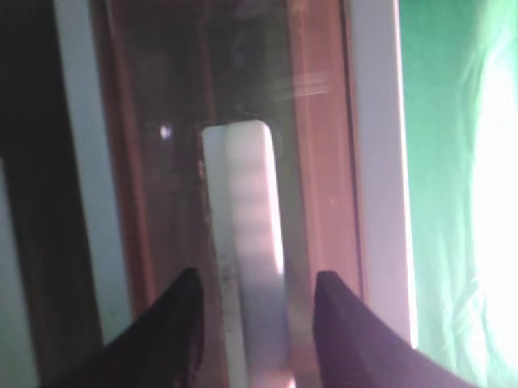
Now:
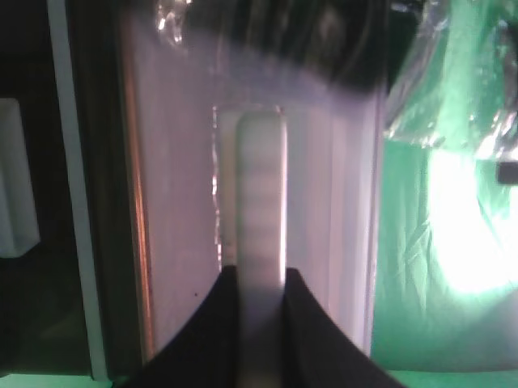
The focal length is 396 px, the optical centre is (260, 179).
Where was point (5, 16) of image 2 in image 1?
out of view
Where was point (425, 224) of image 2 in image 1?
[475, 281]
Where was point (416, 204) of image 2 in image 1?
[461, 254]
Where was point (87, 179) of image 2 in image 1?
out of view
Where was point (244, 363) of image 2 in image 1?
moved
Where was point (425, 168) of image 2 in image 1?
[468, 204]
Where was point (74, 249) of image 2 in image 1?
out of view
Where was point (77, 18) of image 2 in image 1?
out of view
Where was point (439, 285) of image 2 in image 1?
[502, 359]
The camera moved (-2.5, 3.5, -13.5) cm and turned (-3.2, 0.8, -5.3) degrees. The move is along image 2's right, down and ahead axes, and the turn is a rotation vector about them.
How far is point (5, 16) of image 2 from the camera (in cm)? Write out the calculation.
In image 1: out of view, so can't triangulate
Estimated depth ≈ 26.6 cm
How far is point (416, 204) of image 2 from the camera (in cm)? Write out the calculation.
In image 1: (461, 254)
Lens distortion: small
Corrected for the turn = (461, 254) rotated by (3.2, -0.8, 5.3) degrees = (445, 249)
Disparity in y = 249 - 204 = 45 px
Pixels from centre = 249 - 179 = 70 px
Depth = (focal length · move down - pixels from centre · move ahead) / disparity = (396 · 3.5 - 70 · (-13.5)) / 45 = (1386 - (-945)) / 45 = 2331 / 45 = 51.8 cm
